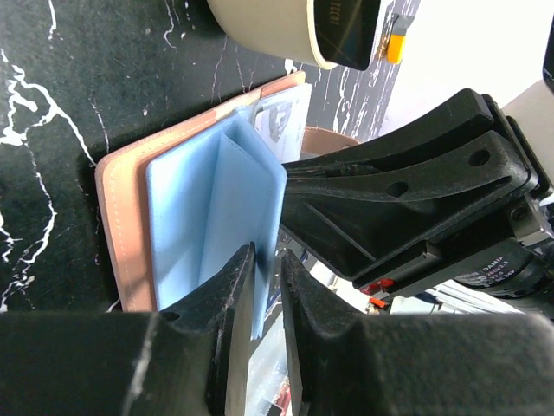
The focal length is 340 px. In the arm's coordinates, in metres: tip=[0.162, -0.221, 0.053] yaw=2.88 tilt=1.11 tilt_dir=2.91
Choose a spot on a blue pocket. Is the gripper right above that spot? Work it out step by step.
Blue pocket: at (216, 217)
Where the gripper would land: (221, 234)
Gap right in the image ≈ 0.004 m
Gap up in the image ≈ 0.006 m
Image right, in the arm's axes = (cos(yaw), sin(yaw)) = (cos(2.88), sin(2.88)) = (-0.966, 0.259)
Image up, in the arm's axes = (-sin(yaw), cos(yaw)) = (-0.259, -0.966)
Move = gap right × image right + gap up × image up = 0.004 × (-0.966, 0.259) + 0.006 × (-0.259, -0.966) = (-0.005, -0.005) m
New position = tip + move = (0.162, -0.221) + (-0.005, -0.005) = (0.157, -0.226) m
Distance to move = √((-0.005)² + (-0.005)²) = 0.007 m
Lined up (within 0.02 m)? 0.007 < 0.02, so yes
